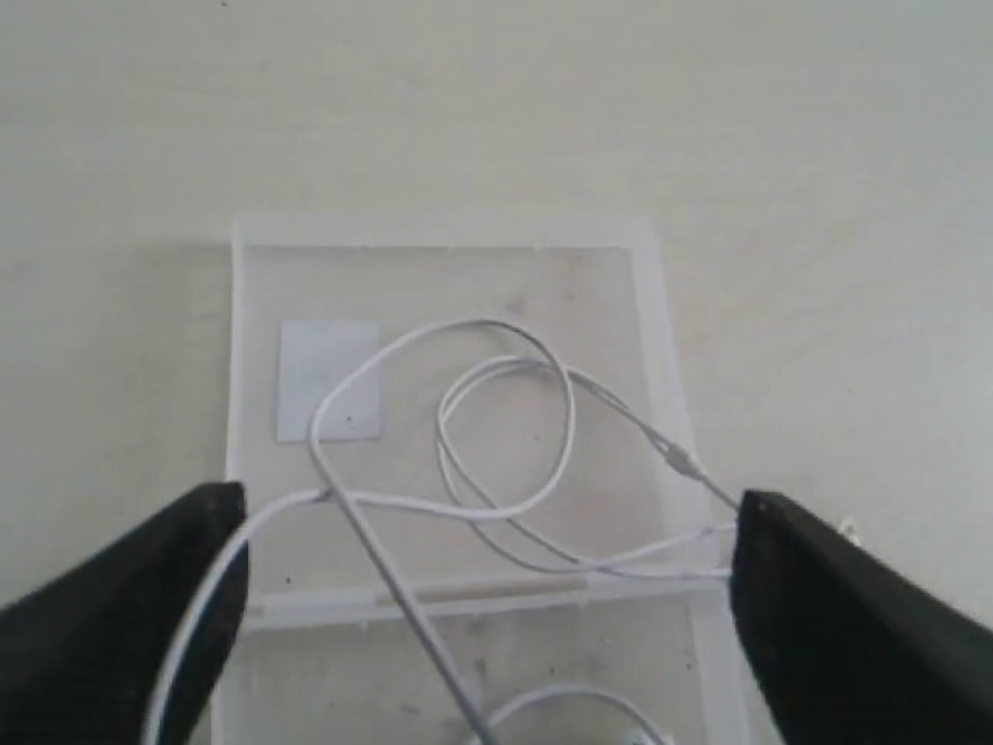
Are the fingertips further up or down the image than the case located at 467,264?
down
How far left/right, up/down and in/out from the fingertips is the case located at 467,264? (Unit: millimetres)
9 mm to the left, 16 mm up and 106 mm forward
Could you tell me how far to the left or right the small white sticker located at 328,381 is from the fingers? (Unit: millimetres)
44 mm to the left
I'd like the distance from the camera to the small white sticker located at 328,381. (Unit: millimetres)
~194 mm
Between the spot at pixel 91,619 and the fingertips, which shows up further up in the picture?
the fingertips
